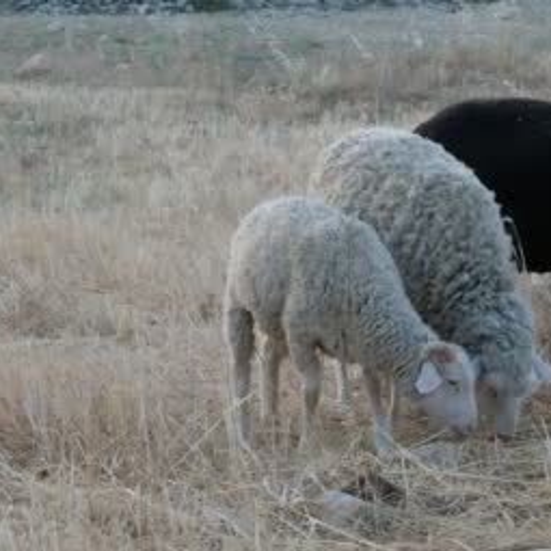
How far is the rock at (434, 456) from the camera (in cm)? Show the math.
Opposite edges: (410, 451), (464, 451)
Physical span: about 26.4 cm
Span in pixels = 464 - 410 = 54 px
Focal length: about 1320 px
Depth = focal length * physical span / span in pixels = 1320 * 26.4 / 54 = 645.3 cm
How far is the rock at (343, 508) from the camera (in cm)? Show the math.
Opposite edges: (316, 500), (367, 518)
Physical span: about 22.2 cm
Span in pixels = sqrt((367 - 316)^2 + (518 - 500)^2) = 54 px
Depth = focal length * physical span / span in pixels = 1320 * 22.2 / 54 = 542.7 cm
